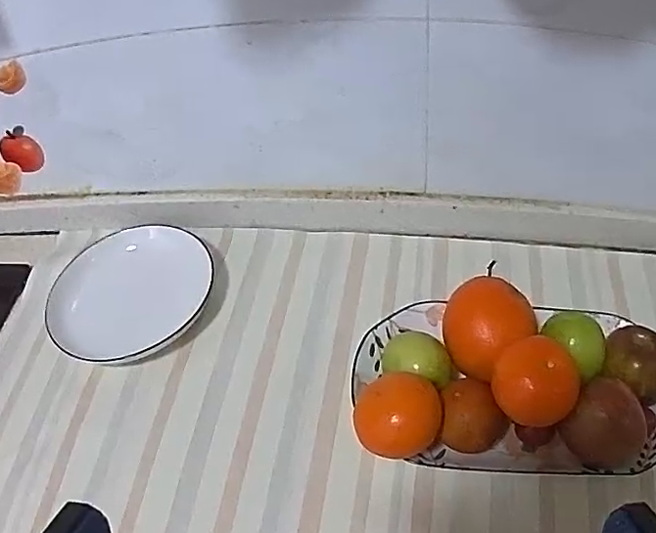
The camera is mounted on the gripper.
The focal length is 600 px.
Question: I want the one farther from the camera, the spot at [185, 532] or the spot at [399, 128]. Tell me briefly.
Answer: The spot at [399, 128], by depth.

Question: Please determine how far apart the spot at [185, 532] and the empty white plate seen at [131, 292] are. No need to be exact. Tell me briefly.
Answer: Close to 260 mm.

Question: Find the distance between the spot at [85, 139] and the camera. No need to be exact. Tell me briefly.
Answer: 595 mm, roughly.

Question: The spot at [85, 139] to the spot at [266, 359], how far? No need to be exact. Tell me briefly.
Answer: Approximately 308 mm.

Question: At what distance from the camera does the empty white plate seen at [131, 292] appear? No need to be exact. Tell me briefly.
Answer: Looks like 585 mm.

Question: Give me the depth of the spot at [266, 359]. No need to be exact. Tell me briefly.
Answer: About 524 mm from the camera.

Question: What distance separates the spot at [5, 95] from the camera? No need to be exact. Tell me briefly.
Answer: It's 559 mm away.

